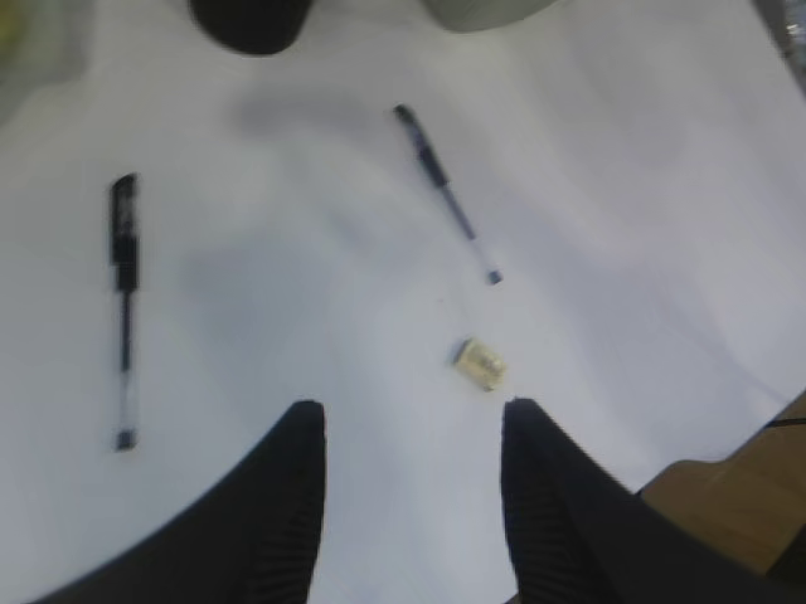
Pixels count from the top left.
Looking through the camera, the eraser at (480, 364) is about 42 centimetres away.
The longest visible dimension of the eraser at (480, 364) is 4 centimetres.
